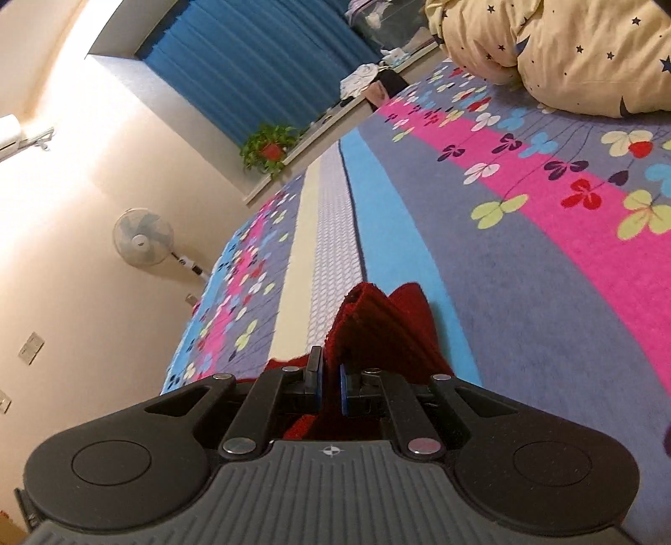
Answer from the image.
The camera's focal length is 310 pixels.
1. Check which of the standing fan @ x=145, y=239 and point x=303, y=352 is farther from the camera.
The standing fan @ x=145, y=239, by depth.
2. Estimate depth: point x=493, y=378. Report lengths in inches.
Estimated at 8.6 inches.
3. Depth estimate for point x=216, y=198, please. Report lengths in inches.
Depth: 78.2 inches.
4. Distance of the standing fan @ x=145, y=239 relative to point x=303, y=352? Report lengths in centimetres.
They're about 180.6 centimetres apart.
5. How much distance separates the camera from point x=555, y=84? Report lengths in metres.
About 0.301 metres from the camera.
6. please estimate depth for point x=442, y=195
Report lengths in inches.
Maybe 18.2 inches.
